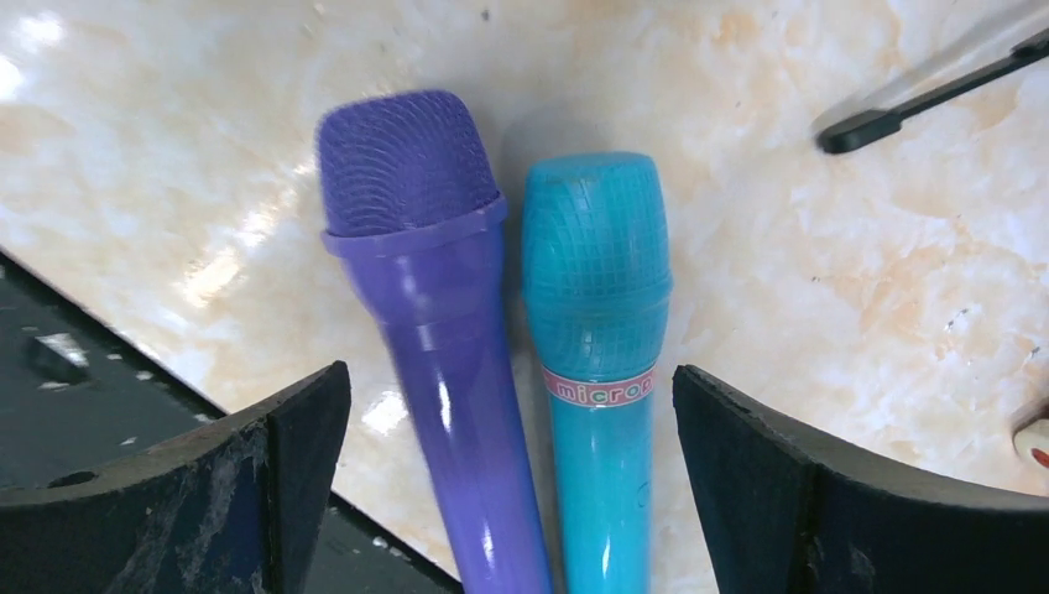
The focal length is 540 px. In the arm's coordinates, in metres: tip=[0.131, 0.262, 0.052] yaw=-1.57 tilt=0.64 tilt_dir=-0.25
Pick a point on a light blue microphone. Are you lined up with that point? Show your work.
Light blue microphone: pixel (595, 253)
Where the gripper would land if lowered straight down: (509, 372)
Error right in the image ≈ 0.022 m
Error up in the image ≈ 0.034 m
Image right, in the arm's axes = (cos(yaw), sin(yaw)) = (cos(-1.57), sin(-1.57)) = (0.001, -1.000)
Image up, in the arm's axes = (-sin(yaw), cos(yaw)) = (1.000, 0.001)
Move = error right · image right + error up · image up = 0.022 · (0.001, -1.000) + 0.034 · (1.000, 0.001) = (0.034, -0.022) m
Goal = tip + move = (0.131, 0.262) + (0.034, -0.022) = (0.165, 0.240) m
Length of the move = √(0.034² + (-0.022)²) = 0.040 m
Lined up (within 0.02 m)? 0.040 ≥ 0.02, so no
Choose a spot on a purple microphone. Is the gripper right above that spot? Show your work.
Purple microphone: pixel (413, 198)
Where the gripper would land if lowered straight down: (509, 372)
Error right in the image ≈ -0.025 m
Error up in the image ≈ 0.049 m
Image right, in the arm's axes = (cos(yaw), sin(yaw)) = (cos(-1.57), sin(-1.57)) = (0.001, -1.000)
Image up, in the arm's axes = (-sin(yaw), cos(yaw)) = (1.000, 0.001)
Move = error right · image right + error up · image up = -0.025 · (0.001, -1.000) + 0.049 · (1.000, 0.001) = (0.049, 0.025) m
Goal = tip + move = (0.131, 0.262) + (0.049, 0.025) = (0.180, 0.287) m
Length of the move = √(0.049² + 0.025²) = 0.055 m
Lined up (within 0.02 m)? 0.055 ≥ 0.02, so no
